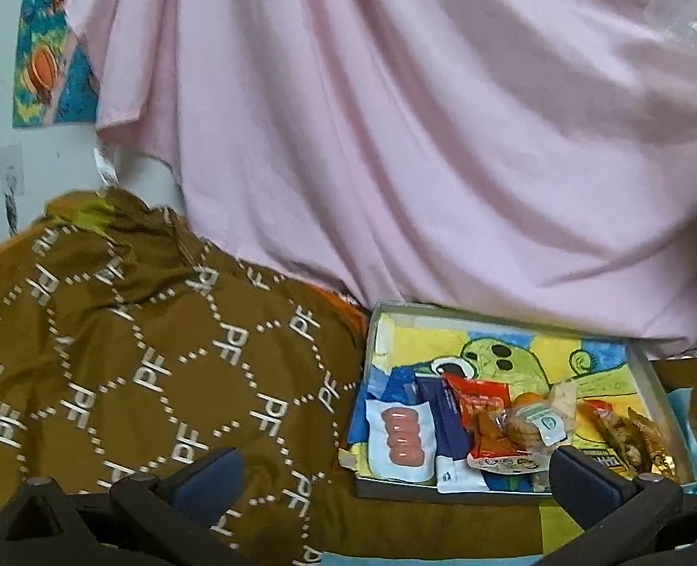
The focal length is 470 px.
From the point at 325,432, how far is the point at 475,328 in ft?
0.848

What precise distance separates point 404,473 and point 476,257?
0.261m

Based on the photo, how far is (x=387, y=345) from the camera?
0.549 meters

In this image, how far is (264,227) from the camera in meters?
0.551

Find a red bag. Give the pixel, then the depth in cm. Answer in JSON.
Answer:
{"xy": [477, 406], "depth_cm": 46.5}

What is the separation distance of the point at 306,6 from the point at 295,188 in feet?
0.716

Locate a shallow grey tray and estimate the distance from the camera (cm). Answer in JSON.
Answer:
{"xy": [654, 400], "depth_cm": 46.9}

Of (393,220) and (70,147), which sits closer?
(393,220)

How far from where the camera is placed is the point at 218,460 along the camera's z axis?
124 millimetres

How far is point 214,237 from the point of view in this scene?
0.535 m

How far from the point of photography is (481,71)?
486 millimetres

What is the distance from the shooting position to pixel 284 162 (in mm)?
521

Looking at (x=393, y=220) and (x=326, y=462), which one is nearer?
(x=326, y=462)

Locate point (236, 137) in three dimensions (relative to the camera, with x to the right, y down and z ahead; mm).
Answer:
(-128, -166, 512)

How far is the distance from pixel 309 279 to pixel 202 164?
0.614 feet

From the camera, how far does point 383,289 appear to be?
0.559 metres

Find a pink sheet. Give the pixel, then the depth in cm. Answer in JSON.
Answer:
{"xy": [423, 122], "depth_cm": 51.6}

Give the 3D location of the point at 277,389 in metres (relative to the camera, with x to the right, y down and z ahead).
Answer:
(-0.060, 0.088, 0.387)

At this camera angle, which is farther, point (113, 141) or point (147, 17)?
point (113, 141)

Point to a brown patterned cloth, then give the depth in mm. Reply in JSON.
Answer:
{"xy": [94, 356], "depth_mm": 360}

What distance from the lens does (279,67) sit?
47.0cm
